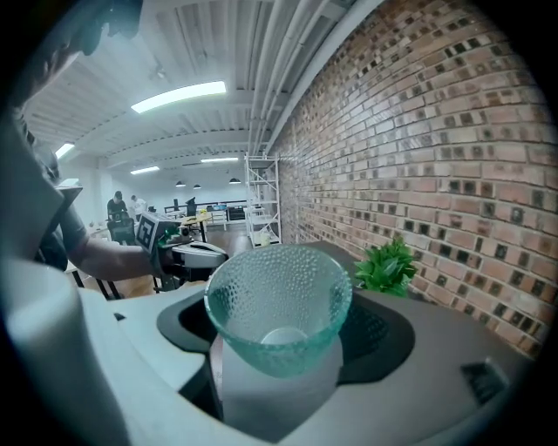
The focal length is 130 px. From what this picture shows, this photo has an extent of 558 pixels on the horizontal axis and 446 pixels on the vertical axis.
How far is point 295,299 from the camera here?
11.2 cm

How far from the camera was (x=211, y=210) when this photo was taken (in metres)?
4.214

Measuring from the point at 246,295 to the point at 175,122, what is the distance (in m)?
3.800

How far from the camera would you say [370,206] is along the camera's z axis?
66.8 centimetres

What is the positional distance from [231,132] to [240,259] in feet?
13.047

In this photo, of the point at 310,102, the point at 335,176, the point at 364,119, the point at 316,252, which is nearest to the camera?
the point at 316,252

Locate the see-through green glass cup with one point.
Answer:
[277, 300]

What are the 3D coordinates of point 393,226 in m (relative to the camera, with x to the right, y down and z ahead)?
(0.572, 0.031, 0.534)

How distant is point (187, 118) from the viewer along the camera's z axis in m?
2.058

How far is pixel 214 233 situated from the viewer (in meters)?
4.146

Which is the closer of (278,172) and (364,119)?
(364,119)

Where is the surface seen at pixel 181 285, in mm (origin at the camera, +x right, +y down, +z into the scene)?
(-203, 137, 219)

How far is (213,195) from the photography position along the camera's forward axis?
15.714ft

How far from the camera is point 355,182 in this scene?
2.503ft

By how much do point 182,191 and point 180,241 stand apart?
574.8 centimetres

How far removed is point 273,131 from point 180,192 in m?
4.301

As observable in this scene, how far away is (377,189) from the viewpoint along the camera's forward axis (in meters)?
0.607

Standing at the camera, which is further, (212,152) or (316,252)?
(212,152)
